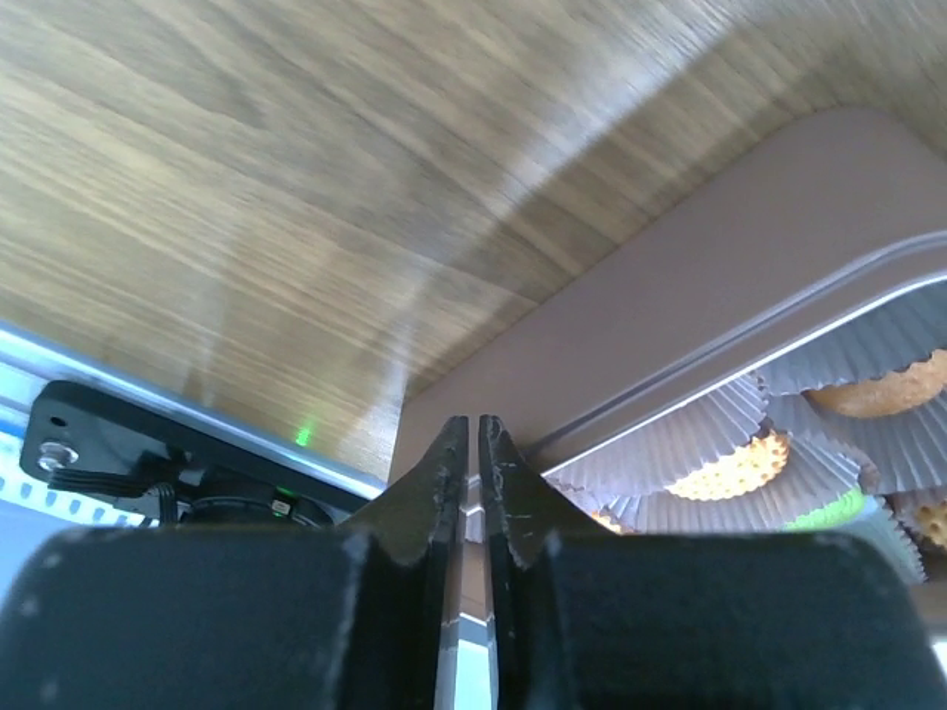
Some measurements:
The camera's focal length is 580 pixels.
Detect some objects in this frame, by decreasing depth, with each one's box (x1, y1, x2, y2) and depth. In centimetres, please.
1. round brown cookie: [666, 432, 789, 501], 18.9 cm
2. paper baking cup: [608, 439, 861, 532], 18.4 cm
3. paper baking cup: [547, 376, 765, 496], 18.2 cm
4. paper baking cup: [815, 392, 947, 494], 16.6 cm
5. round brown cookie: [806, 351, 947, 419], 16.2 cm
6. paper baking cup: [758, 283, 947, 395], 13.6 cm

